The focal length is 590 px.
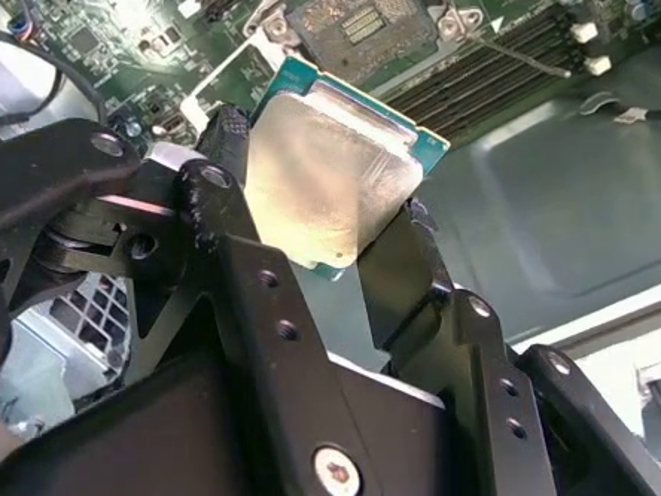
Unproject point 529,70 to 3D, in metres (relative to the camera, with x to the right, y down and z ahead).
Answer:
(0.102, -0.091, 0.309)

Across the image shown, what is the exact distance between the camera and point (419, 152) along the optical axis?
0.469 feet

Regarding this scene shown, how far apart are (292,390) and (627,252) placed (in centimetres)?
20.6

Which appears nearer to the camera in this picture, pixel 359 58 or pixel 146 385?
pixel 146 385

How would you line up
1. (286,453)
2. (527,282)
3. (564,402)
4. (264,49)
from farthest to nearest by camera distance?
1. (264,49)
2. (527,282)
3. (564,402)
4. (286,453)

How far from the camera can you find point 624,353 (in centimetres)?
22.2

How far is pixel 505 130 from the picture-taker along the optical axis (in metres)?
0.33

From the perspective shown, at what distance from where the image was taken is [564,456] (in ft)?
0.35

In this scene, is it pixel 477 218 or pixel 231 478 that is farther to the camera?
pixel 477 218

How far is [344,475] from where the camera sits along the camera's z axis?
64 millimetres

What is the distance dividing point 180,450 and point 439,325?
0.220 ft

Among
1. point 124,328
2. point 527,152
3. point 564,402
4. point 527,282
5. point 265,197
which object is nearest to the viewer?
point 564,402

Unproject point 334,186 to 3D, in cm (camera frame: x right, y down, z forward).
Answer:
(0.1, -1.5, 14.4)

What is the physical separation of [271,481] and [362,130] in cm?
9.1

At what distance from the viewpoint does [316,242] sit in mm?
155

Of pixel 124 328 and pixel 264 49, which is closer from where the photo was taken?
pixel 264 49

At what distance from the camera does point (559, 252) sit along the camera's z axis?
255mm

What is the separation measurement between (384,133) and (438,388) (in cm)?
6.1

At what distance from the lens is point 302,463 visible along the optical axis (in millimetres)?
62

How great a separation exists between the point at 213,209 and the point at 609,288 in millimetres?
180

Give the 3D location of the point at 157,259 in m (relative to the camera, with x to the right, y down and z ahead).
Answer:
(-0.031, 0.002, 0.105)

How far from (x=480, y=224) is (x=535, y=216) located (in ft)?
0.08

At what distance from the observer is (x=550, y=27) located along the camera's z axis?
0.29 metres
